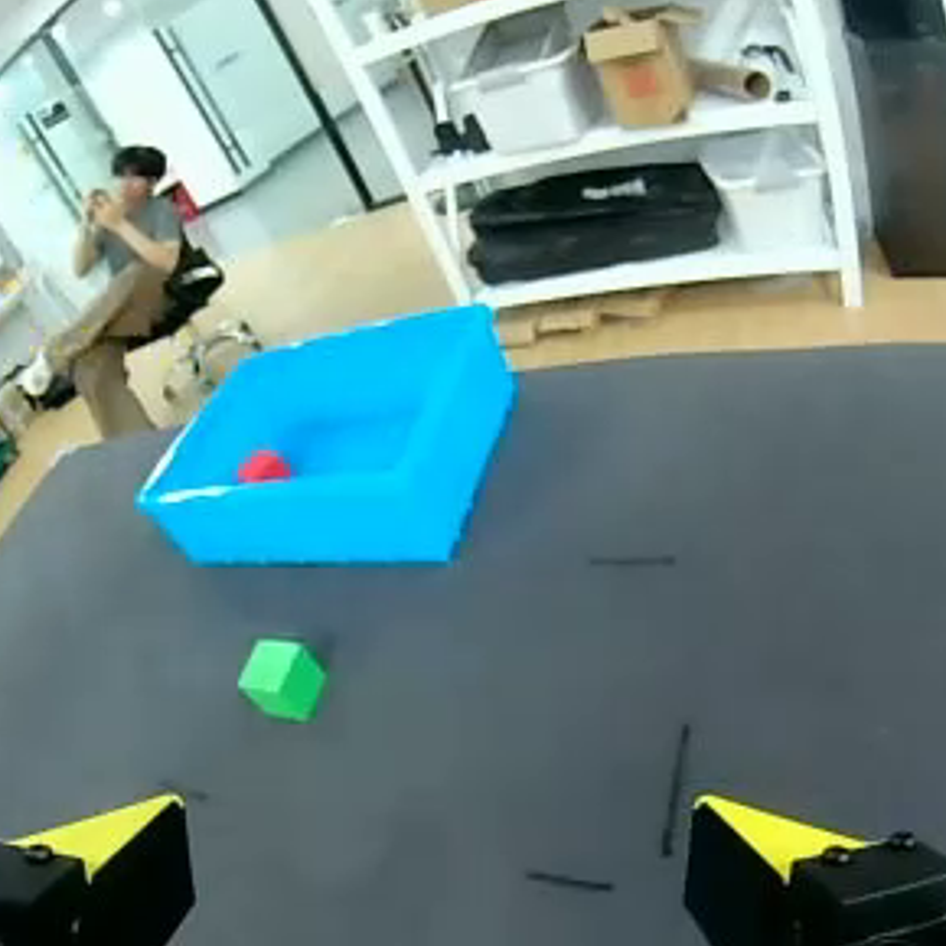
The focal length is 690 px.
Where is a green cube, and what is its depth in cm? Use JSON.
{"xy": [285, 676], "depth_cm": 34.5}
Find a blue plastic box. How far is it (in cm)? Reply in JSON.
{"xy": [386, 415], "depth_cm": 51.8}
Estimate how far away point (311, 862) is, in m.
0.299
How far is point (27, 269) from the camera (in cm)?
340.4
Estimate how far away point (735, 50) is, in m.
1.354
